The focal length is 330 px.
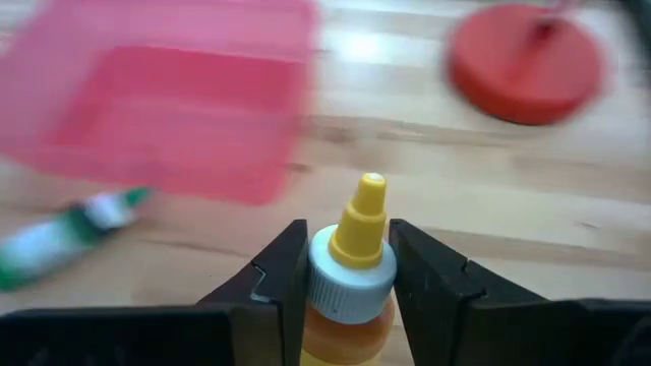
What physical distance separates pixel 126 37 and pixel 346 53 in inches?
9.72

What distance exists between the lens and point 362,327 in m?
0.097

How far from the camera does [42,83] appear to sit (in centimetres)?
31.3

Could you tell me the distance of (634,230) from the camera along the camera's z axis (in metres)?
0.253

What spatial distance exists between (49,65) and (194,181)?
0.190 metres

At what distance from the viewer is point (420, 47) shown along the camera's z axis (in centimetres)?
35.8

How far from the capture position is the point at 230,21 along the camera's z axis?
38.7 cm

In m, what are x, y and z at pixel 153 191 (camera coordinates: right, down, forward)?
(-0.150, 0.007, 0.289)

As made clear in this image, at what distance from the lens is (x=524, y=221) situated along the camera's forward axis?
261 mm

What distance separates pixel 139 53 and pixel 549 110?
1.402 feet

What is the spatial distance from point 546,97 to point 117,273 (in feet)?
1.265

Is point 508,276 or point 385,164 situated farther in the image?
point 385,164

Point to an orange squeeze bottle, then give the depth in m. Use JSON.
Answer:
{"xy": [351, 285], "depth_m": 0.088}

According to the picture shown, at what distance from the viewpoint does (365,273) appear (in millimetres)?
91

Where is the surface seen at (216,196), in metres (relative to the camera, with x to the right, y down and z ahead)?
(-0.092, 0.011, 0.284)

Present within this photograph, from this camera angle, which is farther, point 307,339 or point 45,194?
point 45,194

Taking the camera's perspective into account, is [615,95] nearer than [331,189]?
No

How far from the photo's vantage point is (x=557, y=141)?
0.964 feet
